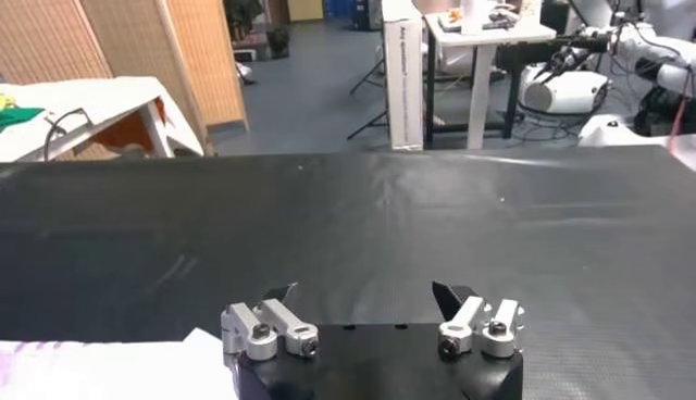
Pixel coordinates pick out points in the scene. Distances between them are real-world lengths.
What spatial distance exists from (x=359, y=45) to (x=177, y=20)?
3.14 m

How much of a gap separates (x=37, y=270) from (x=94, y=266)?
6.9 centimetres

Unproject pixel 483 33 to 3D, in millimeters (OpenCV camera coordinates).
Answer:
(437, -567, 1161)

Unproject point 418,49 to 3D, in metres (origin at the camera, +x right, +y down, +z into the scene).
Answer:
(0.213, -0.490, 1.112)

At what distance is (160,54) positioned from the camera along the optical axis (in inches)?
79.37

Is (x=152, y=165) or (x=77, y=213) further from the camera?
(x=152, y=165)

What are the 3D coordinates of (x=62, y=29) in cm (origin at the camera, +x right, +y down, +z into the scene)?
(-159.0, -97.6, 195.9)

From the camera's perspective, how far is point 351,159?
0.55 m

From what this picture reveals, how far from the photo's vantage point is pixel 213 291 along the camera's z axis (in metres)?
0.36

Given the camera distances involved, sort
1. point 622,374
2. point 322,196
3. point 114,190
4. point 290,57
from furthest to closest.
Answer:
point 290,57
point 114,190
point 322,196
point 622,374

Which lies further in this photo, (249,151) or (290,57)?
(290,57)

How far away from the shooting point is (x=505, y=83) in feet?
10.42

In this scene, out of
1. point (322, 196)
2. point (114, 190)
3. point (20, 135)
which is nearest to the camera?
point (322, 196)

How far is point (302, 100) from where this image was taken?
3262 mm

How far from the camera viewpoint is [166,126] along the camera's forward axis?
123.4 centimetres

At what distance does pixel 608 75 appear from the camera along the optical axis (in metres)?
2.92

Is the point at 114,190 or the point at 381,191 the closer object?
the point at 381,191

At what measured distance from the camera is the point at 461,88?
10.192 feet

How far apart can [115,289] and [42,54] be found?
2361mm

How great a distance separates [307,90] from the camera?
3.46 m

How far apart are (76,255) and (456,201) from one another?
0.46 meters

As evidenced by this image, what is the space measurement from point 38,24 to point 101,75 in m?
0.34

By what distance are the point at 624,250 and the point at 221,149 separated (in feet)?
8.37
